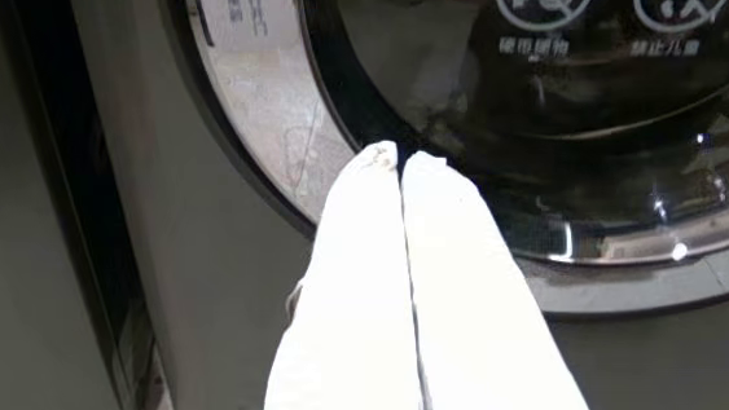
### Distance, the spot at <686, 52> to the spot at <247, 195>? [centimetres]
28.0 centimetres

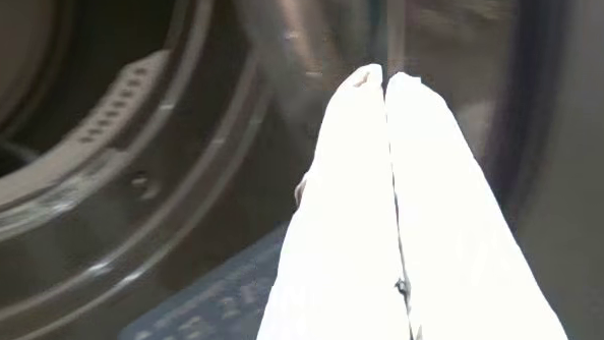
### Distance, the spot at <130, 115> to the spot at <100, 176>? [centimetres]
5.5 centimetres

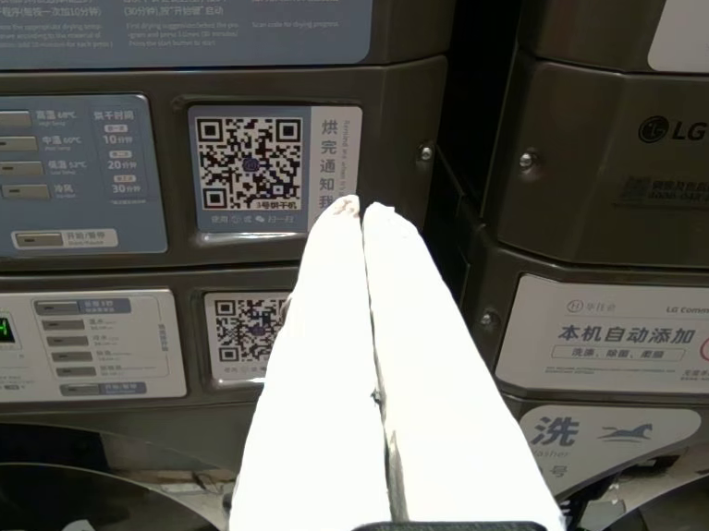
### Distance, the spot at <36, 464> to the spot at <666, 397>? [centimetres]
53.1 centimetres

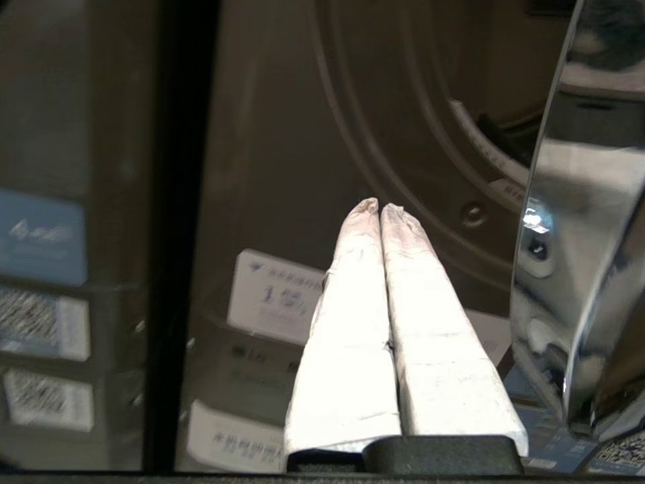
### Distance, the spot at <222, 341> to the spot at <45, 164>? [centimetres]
23.8 centimetres

